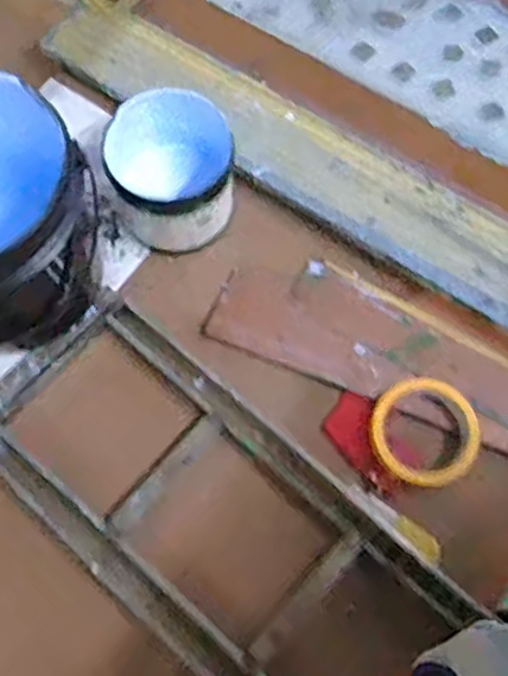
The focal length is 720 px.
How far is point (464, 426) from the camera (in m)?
0.652
